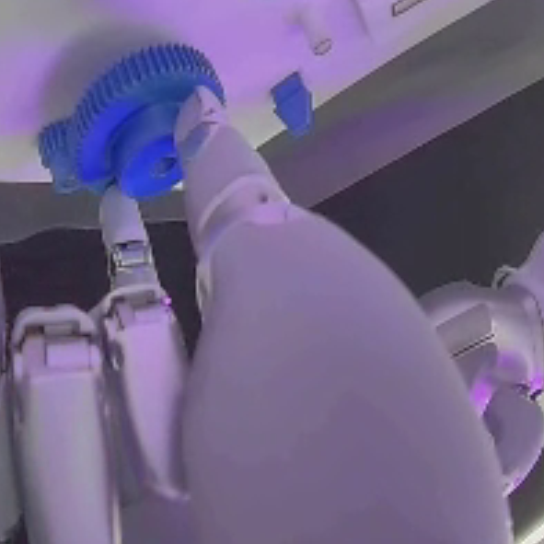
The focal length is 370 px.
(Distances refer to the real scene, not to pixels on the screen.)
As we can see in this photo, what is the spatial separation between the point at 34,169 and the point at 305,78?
15.6 cm

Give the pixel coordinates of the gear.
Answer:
(139,120)

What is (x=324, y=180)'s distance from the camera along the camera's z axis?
1.702ft

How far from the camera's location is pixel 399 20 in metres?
0.17

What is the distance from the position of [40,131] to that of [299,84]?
0.14 m

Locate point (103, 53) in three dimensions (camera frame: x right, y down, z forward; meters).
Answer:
(-0.059, -0.063, 0.115)

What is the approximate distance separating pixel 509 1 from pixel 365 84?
116 mm

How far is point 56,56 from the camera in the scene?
4.06 inches

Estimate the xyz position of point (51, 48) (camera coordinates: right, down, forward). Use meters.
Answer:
(-0.071, -0.059, 0.099)

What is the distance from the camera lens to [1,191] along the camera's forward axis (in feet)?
0.51

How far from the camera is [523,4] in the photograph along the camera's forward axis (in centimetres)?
21.5

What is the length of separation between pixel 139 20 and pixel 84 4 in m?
0.02

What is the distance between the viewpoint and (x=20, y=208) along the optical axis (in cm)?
18.3

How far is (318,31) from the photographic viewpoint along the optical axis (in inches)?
5.72

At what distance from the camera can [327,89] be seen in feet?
0.78
